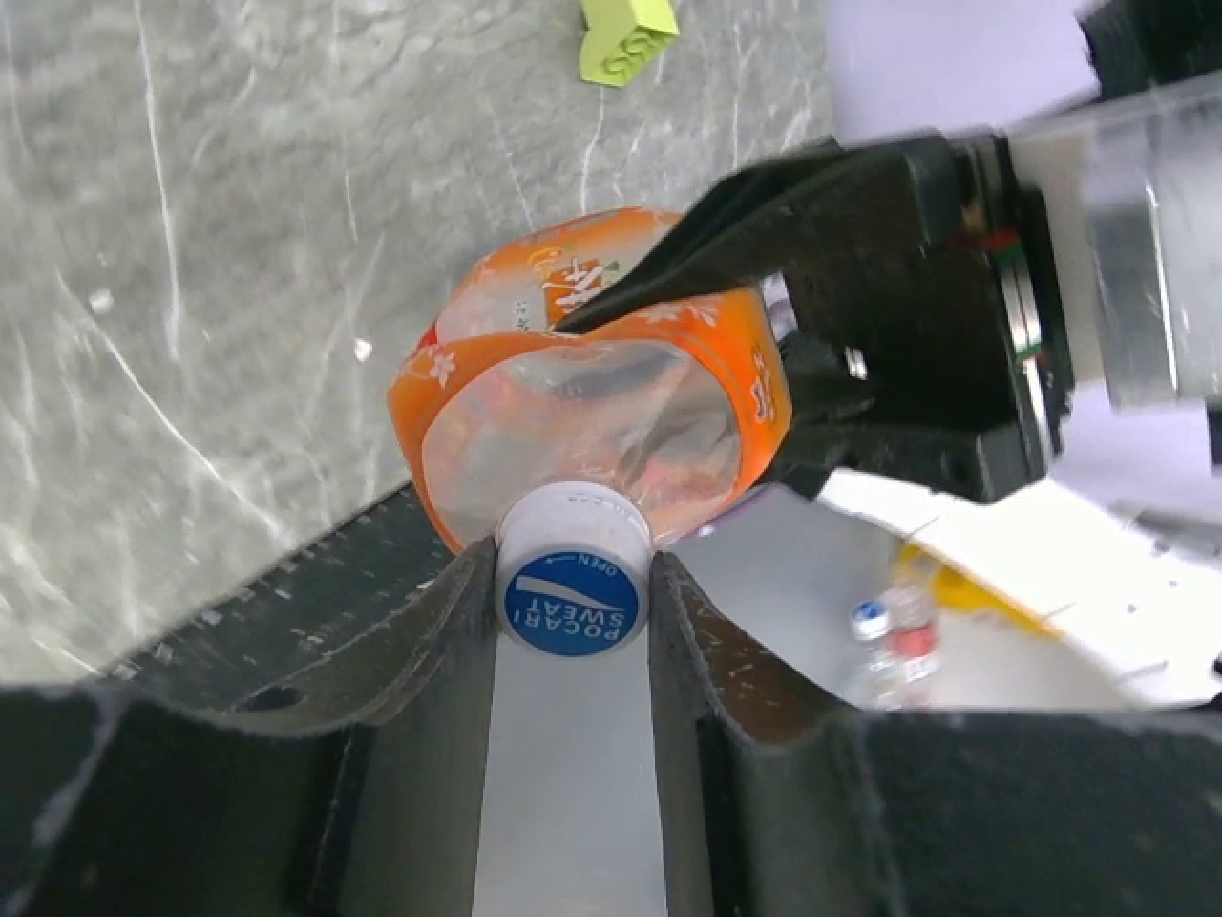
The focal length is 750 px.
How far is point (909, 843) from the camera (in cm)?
3.2
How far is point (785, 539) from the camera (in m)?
0.657
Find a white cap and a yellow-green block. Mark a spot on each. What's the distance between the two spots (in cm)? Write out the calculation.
White cap: pixel (575, 553), depth ≈ 13.0 cm
Yellow-green block: pixel (631, 33), depth ≈ 37.9 cm
Gap across the image ≈ 23.6 cm
Depth gap = 37.9 − 13.0 = 24.9 cm
Distance = √(gap across the image² + depth gap²) = √(23.6² + 24.9²) = 34.3 cm
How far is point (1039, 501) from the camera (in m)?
0.367
